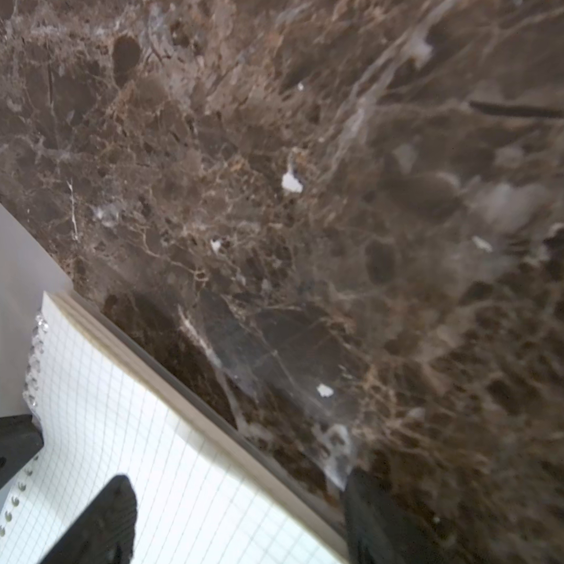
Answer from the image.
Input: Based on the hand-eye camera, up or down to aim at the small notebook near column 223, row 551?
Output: down
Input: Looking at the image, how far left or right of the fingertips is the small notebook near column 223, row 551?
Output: left: 0.5 centimetres
